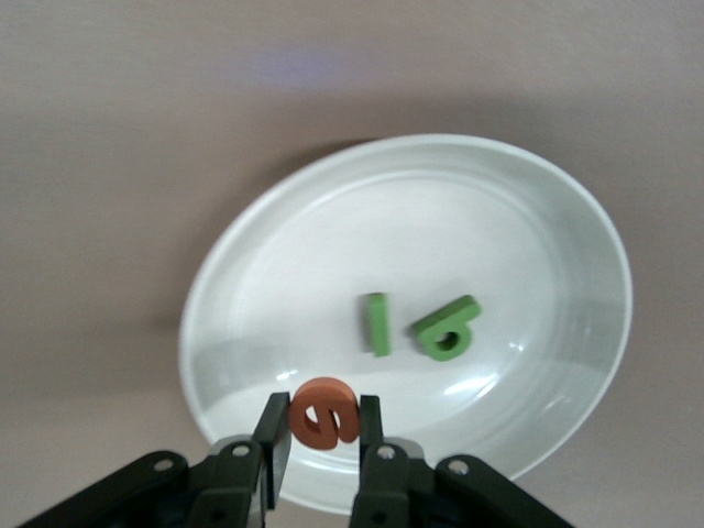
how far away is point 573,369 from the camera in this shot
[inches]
8.4
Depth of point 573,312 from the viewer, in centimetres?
20.4
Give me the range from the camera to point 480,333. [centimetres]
21.2
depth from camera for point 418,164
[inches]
6.5
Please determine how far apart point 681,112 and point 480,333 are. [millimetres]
131
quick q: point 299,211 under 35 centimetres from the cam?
yes
